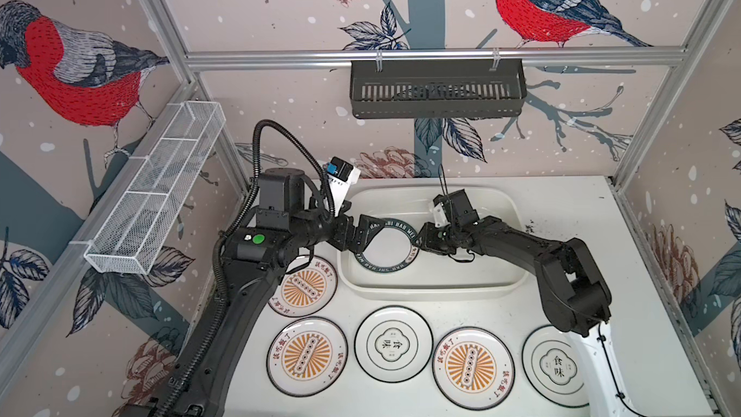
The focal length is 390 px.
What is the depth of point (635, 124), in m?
1.118
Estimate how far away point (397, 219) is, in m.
1.133
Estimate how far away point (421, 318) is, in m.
0.926
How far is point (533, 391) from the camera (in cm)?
82.9
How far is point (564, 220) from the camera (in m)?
1.138
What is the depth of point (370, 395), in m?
0.838
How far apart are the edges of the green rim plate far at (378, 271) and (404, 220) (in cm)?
17.0
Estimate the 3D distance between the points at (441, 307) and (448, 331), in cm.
6.8
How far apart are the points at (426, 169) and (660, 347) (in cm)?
77.2
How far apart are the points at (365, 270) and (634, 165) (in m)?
0.868
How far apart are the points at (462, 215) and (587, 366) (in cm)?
37.6
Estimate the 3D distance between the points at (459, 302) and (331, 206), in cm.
48.8
